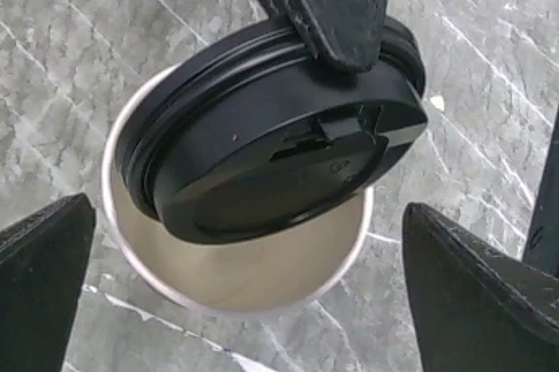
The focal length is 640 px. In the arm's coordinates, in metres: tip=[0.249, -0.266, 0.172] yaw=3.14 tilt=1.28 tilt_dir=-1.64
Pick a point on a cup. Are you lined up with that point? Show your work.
Cup: pixel (201, 283)
Spot straight below the gripper: (225, 247)
Gap right in the picture: about -0.004 m
Gap up in the picture: about -0.007 m
Picture right, in the arm's axes = (cos(yaw), sin(yaw)) = (cos(3.14), sin(3.14)) = (-1.000, 0.002)
Picture up, in the arm's axes = (-sin(yaw), cos(yaw)) = (-0.002, -1.000)
Move = gap right * picture right + gap up * picture up = -0.004 * (-1.000, 0.002) + (-0.007) * (-0.002, -1.000) = (0.004, 0.007) m
Goal = tip + move = (0.249, -0.266) + (0.004, 0.007) = (0.253, -0.259) m
Distance to move = sqrt(0.004^2 + 0.007^2) = 0.008 m
Lined up (within 0.02 m)? 0.008 < 0.02, so yes
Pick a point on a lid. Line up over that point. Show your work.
Lid: pixel (256, 138)
Spot straight below the gripper: (225, 247)
Gap right in the picture: about 0.000 m
Gap up in the picture: about 0.013 m
Picture right, in the arm's axes = (cos(yaw), sin(yaw)) = (cos(3.14), sin(3.14)) = (-1.000, 0.002)
Picture up, in the arm's axes = (-sin(yaw), cos(yaw)) = (-0.002, -1.000)
Move = gap right * picture right + gap up * picture up = 0.000 * (-1.000, 0.002) + 0.013 * (-0.002, -1.000) = (0.000, -0.013) m
Goal = tip + move = (0.249, -0.266) + (0.000, -0.013) = (0.249, -0.279) m
Distance to move = sqrt(0.000^2 + (-0.013)^2) = 0.013 m
Lined up to begin with (within 0.02 m)? 0.013 < 0.02, so yes
